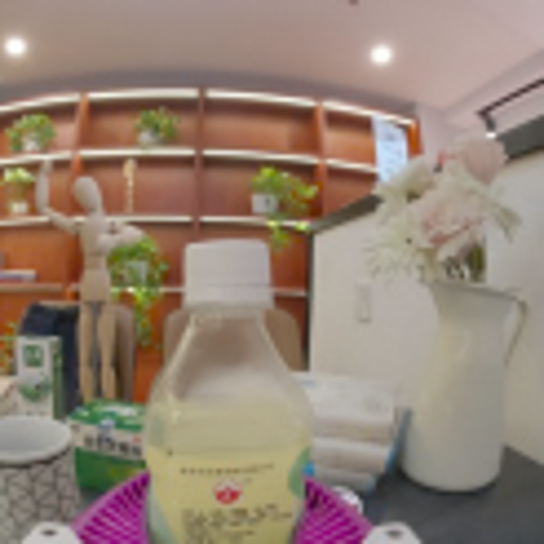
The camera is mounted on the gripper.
If I'm looking through this camera, how far away is the spot at pixel (241, 121)? 256.2 cm
If I'm looking through this camera, how far away is the patterned mug @ (19, 479)? 17.5 cm
If I'm looking through this camera, how far away is the spot at pixel (298, 320)? 253.5 cm
If I'm looking through this camera, how far away is the white vase @ (457, 364)? 34.4 cm
